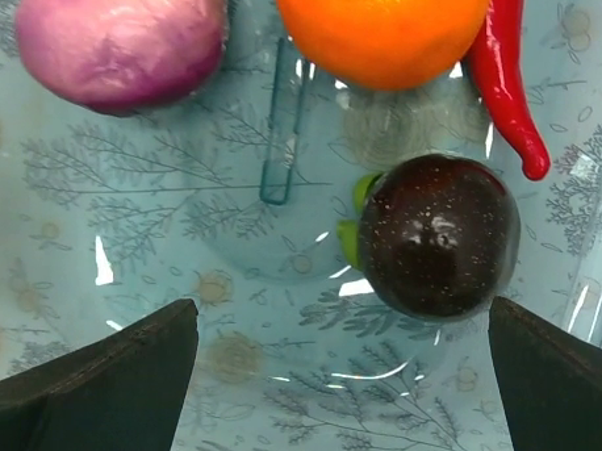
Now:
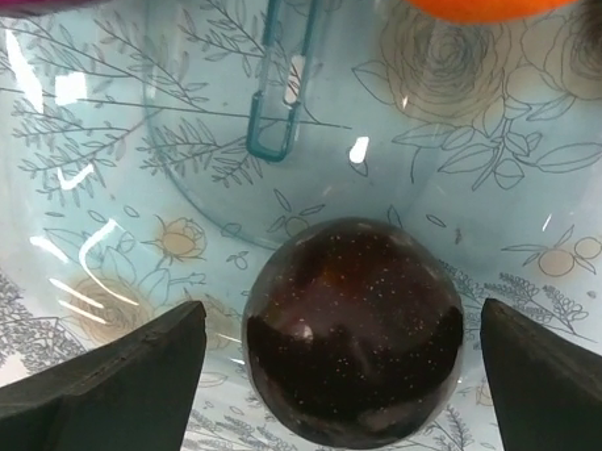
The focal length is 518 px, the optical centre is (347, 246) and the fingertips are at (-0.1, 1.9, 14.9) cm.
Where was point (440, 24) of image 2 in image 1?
[381, 107]
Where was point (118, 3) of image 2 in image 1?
[170, 122]
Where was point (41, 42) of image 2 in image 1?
[115, 156]
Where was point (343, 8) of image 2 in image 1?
[318, 107]
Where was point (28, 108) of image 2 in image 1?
[101, 203]
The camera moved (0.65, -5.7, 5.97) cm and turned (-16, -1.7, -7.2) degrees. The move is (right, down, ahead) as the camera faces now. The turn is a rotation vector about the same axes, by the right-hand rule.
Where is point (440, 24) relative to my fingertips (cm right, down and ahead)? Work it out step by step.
In image 1: (381, 107)
Lens distortion: small
Corrected for the turn = (381, 107) rotated by (16, 1.7, 7.2) degrees = (431, -58)
Parallax in y = -58 − 24 = -82 px
Pixels from centre = -58 − 246 = -304 px
Depth = (focal length × move down − pixels from centre × move ahead) ÷ parallax = (518 × (-5.7) − (-304) × 5.97) ÷ (-82) = (-2952.6 − (-1814.88)) ÷ (-82) = -1137.72 ÷ (-82) = 13.9 cm
Right of the camera = (x − centre x) × depth ÷ focal length = (440 − 347) × 13.9 ÷ 518 = 2.5 cm
Down from the camera = (y − centre y) × depth ÷ focal length = (24 − 246) × 13.9 ÷ 518 = -6.0 cm
Offset = (right, down, depth) − fingertips = (2.5, -6.0, 13.9) − (-0.1, 1.9, 14.9) = (2.6, -7.9, -1.0) cm
Is that point where the fingertips would close? no
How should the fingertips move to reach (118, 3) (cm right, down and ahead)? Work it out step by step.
In image 1: (170, 122)
Lens distortion: small
Corrected for the turn = (170, 122) rotated by (16, 1.7, 7.2) degrees = (195, -68)
Parallax in x = 195 − 118 = 77 px
Pixels from centre = 195 − 347 = -152 px
Depth = (focal length × move right − pixels from centre × move ahead) ÷ parallax = (518 × 0.65 − (-152) × 5.97) ÷ 77 = (336.7 − (-907.44)) ÷ 77 = 1244.14 ÷ 77 = 16.2 cm
Right of the camera ≈ -7.2 cm
Down from the camera ≈ -7.7 cm
Offset = (right, down, depth) − fingertips = (-7.2, -7.7, 16.2) − (-0.1, 1.9, 14.9) = (-7.1, -9.6, 1.3) cm
Is that point where the fingertips would close? no
